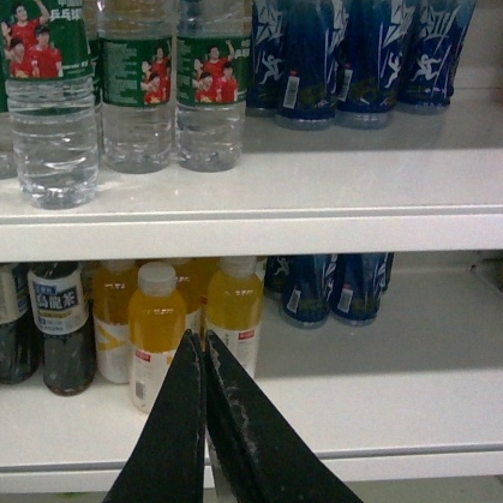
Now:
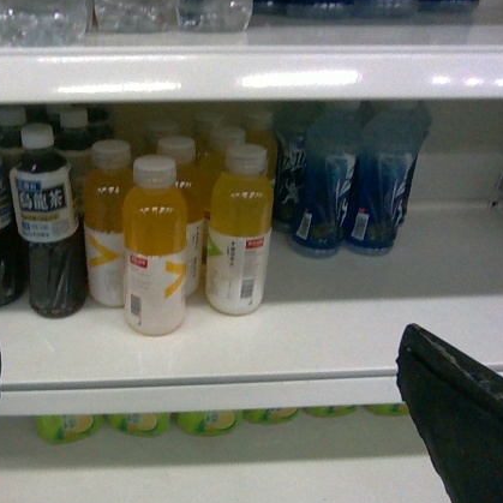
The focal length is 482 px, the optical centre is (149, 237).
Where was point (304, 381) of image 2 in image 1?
hidden
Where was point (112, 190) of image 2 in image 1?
[118, 286]
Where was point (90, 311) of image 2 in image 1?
[99, 388]
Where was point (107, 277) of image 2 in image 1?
[114, 360]
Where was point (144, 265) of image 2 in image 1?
[147, 359]
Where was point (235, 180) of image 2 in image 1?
[229, 280]
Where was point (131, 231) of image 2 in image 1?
[135, 328]
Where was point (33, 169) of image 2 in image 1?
[49, 275]
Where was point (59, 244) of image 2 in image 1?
[71, 335]
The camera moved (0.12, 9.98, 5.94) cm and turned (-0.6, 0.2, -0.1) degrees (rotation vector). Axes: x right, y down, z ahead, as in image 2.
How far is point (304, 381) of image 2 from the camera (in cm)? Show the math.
Match in image 1: hidden, so can't triangulate
Estimated depth ≈ 46.6 cm
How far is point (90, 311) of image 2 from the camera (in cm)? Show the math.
Match in image 1: (99, 388)
Lens distortion: small
With the camera's turn undone = (99, 388) rotated by (0.6, -0.2, 0.1) degrees = (97, 382)
Parallax in y = 382 - 311 = 71 px
Pixels from centre = 382 - 237 = 145 px
Depth = (focal length × move down - pixels from centre × move ahead) / parallax = (482 × 9.98 - 145 × 5.94) / 71 = (4810.36 - 861.3) / 71 = 3949.06 / 71 = 55.6 cm
